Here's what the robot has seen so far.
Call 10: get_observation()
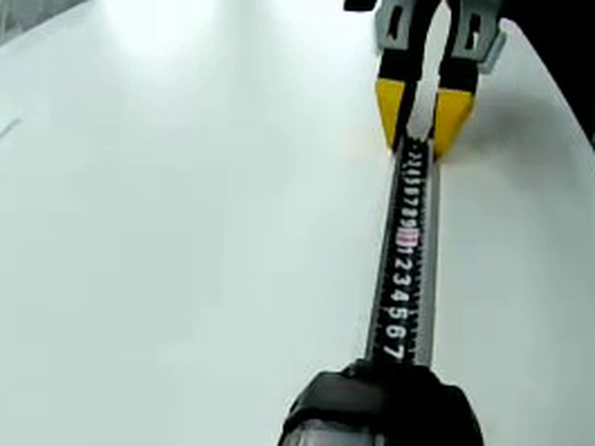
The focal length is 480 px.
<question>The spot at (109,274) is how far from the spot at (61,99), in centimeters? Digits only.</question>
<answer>36.2</answer>
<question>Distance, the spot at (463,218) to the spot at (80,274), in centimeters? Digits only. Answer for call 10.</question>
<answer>22.0</answer>
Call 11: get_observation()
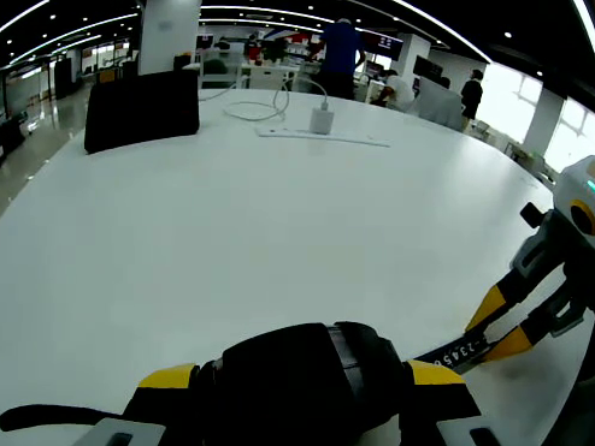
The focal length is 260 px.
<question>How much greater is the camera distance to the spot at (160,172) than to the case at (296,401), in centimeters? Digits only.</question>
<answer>24.9</answer>
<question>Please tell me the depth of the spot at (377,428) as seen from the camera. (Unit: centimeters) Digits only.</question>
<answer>11.1</answer>
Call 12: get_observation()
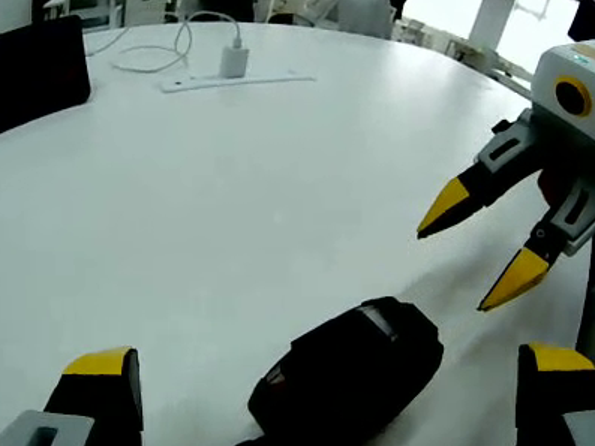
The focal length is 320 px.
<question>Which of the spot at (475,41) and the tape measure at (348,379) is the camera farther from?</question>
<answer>spot at (475,41)</answer>
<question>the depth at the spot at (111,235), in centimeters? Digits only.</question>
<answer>21.6</answer>
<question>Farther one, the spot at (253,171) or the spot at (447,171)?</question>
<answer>spot at (447,171)</answer>
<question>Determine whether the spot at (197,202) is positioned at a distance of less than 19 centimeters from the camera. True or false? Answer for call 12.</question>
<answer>False.</answer>
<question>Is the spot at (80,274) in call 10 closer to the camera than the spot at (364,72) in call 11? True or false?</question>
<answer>True.</answer>
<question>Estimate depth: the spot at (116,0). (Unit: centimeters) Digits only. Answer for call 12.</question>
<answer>200.6</answer>
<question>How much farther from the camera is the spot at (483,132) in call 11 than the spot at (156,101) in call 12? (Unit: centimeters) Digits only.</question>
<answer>379.3</answer>
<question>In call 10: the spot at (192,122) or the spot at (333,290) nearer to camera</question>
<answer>spot at (333,290)</answer>
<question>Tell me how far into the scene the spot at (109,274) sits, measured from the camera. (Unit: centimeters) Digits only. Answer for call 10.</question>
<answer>25.1</answer>
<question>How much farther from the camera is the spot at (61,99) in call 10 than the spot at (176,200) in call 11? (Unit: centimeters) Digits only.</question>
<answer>25.0</answer>
